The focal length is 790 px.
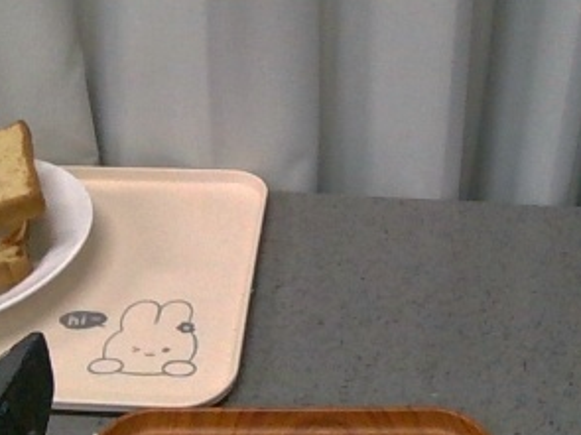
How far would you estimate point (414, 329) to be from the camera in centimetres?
53.9

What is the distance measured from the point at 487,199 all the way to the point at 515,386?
245 mm

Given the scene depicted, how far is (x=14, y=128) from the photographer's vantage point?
58.1 cm

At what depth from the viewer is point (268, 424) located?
462mm

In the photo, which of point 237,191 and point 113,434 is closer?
point 113,434

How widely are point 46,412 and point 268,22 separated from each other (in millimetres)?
532

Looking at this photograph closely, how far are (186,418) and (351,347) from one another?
122 millimetres

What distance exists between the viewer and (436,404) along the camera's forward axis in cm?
48.1

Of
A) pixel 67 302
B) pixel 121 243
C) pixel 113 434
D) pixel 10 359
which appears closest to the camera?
pixel 10 359

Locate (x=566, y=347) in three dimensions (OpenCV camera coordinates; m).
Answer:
(0.182, 0.086, 0.521)

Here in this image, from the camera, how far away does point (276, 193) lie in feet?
2.274

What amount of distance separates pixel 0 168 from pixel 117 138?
150 millimetres

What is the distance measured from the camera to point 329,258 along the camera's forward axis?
0.610 metres

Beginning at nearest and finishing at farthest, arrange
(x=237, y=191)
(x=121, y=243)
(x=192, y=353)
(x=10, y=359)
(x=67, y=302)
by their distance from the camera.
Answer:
1. (x=10, y=359)
2. (x=192, y=353)
3. (x=67, y=302)
4. (x=121, y=243)
5. (x=237, y=191)

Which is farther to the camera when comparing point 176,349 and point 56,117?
point 56,117

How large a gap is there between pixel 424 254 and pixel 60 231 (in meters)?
0.282

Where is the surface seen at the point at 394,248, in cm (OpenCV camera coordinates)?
(8.2, 2.4, 62.3)

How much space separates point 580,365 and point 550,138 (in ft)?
0.710

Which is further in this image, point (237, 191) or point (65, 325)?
point (237, 191)

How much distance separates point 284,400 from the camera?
1.600ft

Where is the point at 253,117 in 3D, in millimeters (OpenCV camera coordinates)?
(-31, -84, 650)

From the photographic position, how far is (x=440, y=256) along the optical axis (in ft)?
2.008

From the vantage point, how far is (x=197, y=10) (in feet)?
1.951
